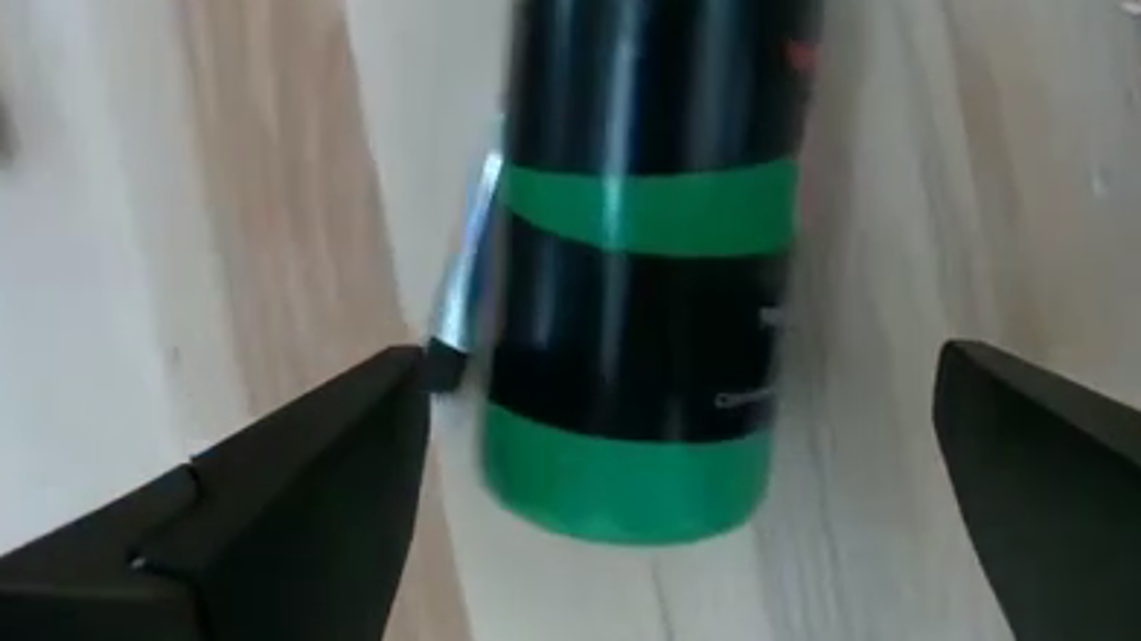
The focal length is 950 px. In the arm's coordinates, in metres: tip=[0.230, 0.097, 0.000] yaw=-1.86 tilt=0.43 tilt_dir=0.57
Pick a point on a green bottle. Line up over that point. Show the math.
Green bottle: at (653, 190)
Where the gripper would land: (698, 392)
Offset right in the image: about -0.001 m
Offset up in the image: about 0.024 m
Image right, in the arm's axes = (cos(yaw), sin(yaw)) = (cos(-1.86), sin(-1.86)) = (-0.285, -0.958)
Image up, in the arm's axes = (-sin(yaw), cos(yaw)) = (0.958, -0.285)
Move = offset right * image right + offset up * image up = -0.001 * (-0.285, -0.958) + 0.024 * (0.958, -0.285) = (0.023, -0.006) m
Target = tip + move = (0.230, 0.097) + (0.023, -0.006) = (0.253, 0.091) m
Distance to move = sqrt(0.023^2 + (-0.006)^2) = 0.024 m
Already lined up (within 0.02 m)? 0.024 >= 0.02, so no
